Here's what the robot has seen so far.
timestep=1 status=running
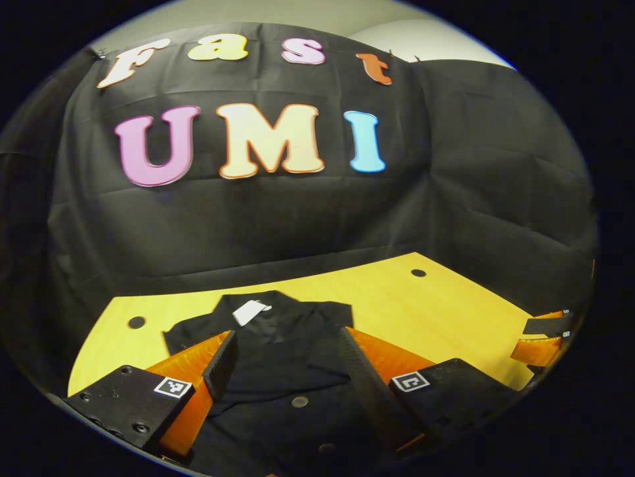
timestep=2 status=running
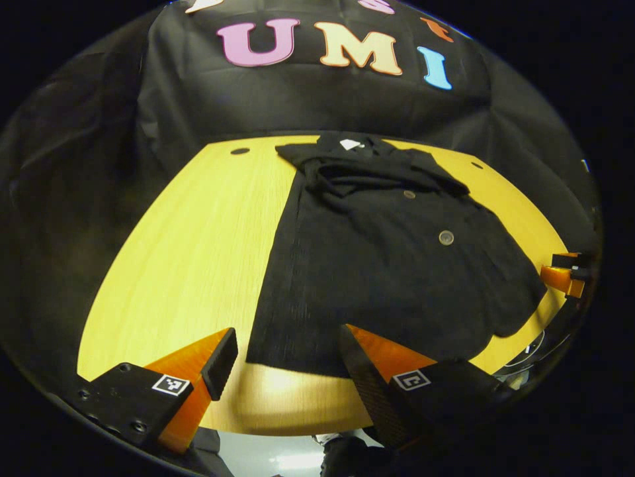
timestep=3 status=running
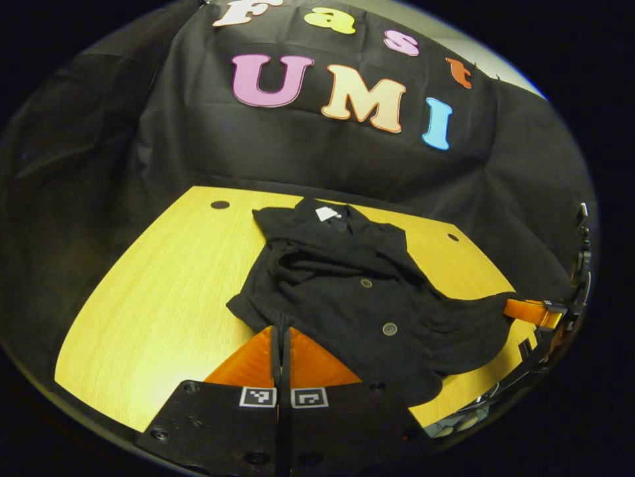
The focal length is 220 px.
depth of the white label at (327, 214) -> I'd estimate 0.541 meters.
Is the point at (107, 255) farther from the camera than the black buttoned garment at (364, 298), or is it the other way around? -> That would be the point at (107, 255).
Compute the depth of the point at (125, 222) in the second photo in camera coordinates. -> I'd say 0.448 meters.
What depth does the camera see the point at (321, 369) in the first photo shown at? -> Maybe 0.250 meters.
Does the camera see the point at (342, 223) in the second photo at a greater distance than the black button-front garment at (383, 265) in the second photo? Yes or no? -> Yes.
